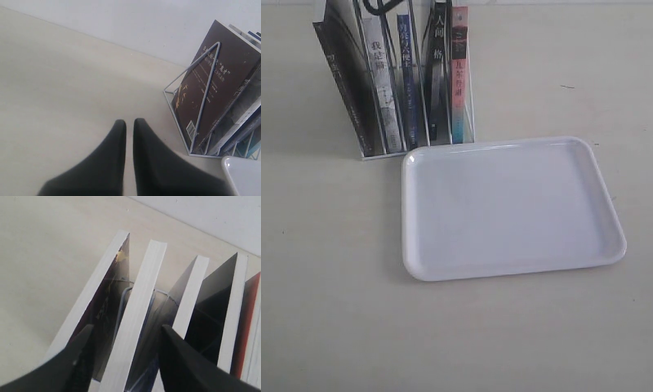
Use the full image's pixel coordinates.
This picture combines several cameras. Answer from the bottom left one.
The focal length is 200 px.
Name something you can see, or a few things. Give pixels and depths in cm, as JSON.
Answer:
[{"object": "blue book", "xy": [190, 294], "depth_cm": 17.4}, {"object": "thick white-paged book", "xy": [138, 302], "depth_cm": 17.0}]

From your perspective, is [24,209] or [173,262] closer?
[173,262]

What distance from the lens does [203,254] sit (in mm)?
441

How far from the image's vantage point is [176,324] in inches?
6.41

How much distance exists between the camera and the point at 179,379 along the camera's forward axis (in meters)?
0.08

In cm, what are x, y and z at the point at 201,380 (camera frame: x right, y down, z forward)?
(2.3, 3.1, 6.6)

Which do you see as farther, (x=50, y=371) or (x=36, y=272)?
(x=36, y=272)

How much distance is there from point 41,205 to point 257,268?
0.51 meters

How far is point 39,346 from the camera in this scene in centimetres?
35.0

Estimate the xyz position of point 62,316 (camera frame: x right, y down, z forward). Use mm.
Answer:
(-125, 57, 374)

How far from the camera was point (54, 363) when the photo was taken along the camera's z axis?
0.07 metres

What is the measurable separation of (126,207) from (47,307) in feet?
0.96

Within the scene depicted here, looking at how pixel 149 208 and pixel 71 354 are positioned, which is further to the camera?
pixel 149 208

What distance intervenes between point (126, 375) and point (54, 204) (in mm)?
462

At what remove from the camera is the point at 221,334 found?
0.16 m

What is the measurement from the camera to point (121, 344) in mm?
156

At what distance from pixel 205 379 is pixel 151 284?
11.5cm

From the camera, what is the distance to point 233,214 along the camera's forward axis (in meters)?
0.39
